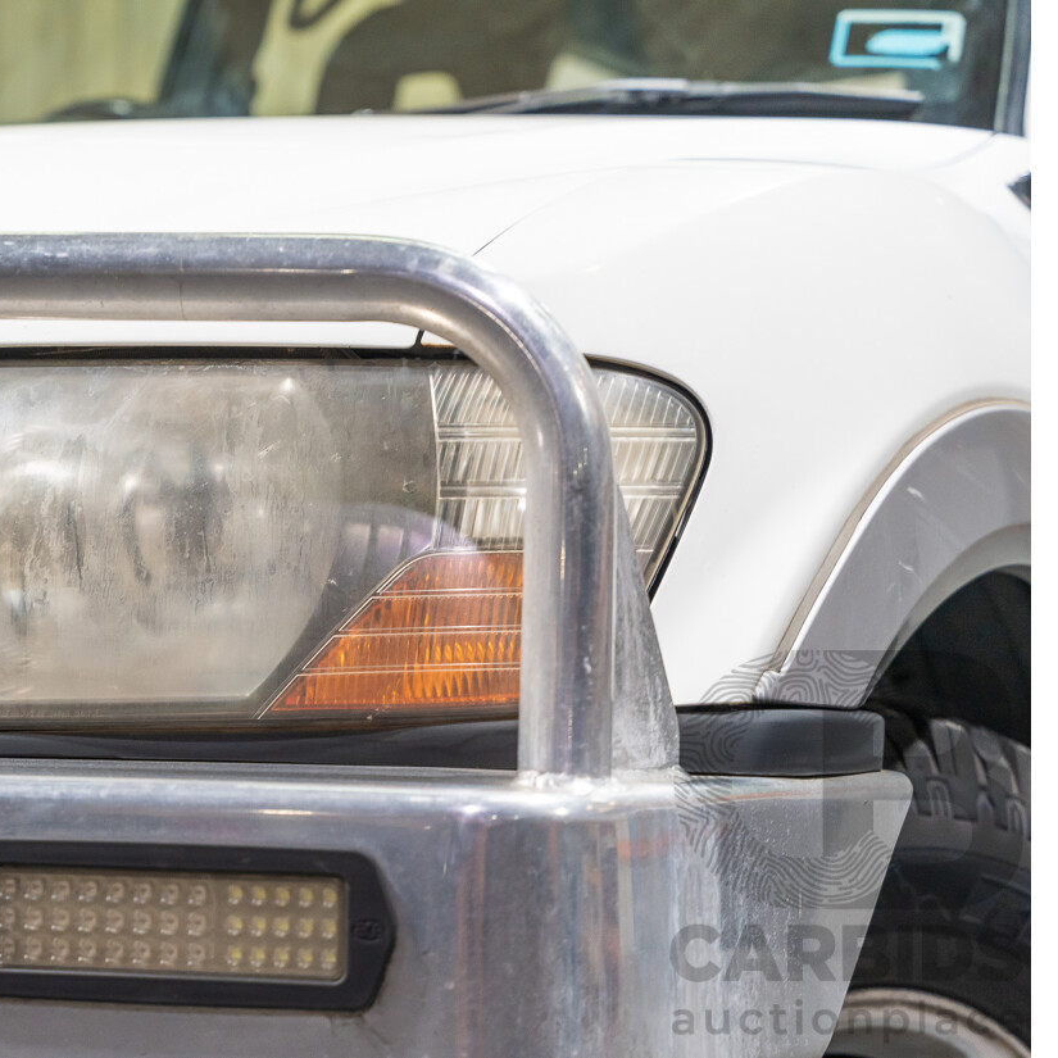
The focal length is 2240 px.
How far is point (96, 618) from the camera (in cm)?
119.2
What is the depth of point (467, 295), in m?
1.088
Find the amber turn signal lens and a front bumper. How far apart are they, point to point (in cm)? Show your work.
Amber turn signal lens: at (425, 644), depth ≈ 118.9 cm
Front bumper: at (444, 847), depth ≈ 106.8 cm
Difference across the image ≈ 9.1 cm
Depth difference = 118.9 - 106.8 = 12.1 cm
Total distance = √(difference across the image² + depth difference²) = √(9.1² + 12.1²) = 15.1 cm
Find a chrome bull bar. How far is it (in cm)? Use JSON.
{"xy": [203, 281], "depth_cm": 110.5}
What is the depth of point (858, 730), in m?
1.233
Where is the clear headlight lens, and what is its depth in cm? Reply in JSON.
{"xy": [194, 545], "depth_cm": 118.6}
